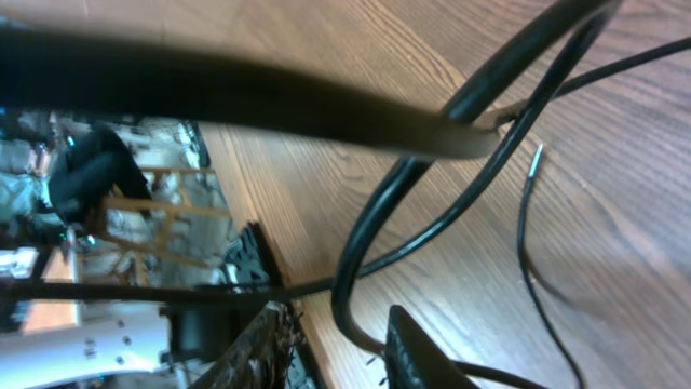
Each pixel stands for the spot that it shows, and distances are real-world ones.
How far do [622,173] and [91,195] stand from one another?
1899 mm

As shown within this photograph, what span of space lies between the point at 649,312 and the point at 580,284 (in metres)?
0.043

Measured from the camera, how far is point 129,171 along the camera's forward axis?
178.2 centimetres

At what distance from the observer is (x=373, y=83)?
0.446 meters

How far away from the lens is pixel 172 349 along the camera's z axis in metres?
0.355

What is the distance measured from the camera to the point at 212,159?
0.718 metres

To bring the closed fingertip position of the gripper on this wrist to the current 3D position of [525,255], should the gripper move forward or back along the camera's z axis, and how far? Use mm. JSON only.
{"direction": "forward", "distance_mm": 210}

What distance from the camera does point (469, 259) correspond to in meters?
0.337

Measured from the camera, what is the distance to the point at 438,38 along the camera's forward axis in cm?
38.8

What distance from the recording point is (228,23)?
0.726 meters

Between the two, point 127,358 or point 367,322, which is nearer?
point 127,358

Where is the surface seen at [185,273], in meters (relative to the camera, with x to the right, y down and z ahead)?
(-1.137, 0.588, 2.521)

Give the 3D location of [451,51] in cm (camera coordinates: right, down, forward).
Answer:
(11.8, -15.2, 37.6)

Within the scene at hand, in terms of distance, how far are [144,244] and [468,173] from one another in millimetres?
2242

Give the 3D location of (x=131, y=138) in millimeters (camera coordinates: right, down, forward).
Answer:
(-1729, -439, 2847)

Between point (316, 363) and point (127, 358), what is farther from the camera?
point (316, 363)

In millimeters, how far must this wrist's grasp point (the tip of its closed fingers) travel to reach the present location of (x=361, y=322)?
341

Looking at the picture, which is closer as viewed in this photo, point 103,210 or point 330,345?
point 330,345

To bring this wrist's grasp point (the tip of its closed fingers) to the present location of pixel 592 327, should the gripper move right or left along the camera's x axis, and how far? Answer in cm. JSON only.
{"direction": "right", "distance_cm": 19.2}

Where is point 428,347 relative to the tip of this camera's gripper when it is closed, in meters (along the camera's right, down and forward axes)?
(0.017, -0.005, -0.026)

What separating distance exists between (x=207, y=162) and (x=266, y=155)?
7.153 ft

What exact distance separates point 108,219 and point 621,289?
2002mm

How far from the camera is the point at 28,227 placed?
1424 mm

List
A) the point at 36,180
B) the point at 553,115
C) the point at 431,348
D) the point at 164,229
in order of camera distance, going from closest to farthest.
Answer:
the point at 431,348 → the point at 553,115 → the point at 36,180 → the point at 164,229

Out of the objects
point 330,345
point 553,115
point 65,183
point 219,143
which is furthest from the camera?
point 65,183

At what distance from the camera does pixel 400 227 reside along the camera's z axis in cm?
39.4

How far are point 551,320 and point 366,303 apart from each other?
0.632 feet
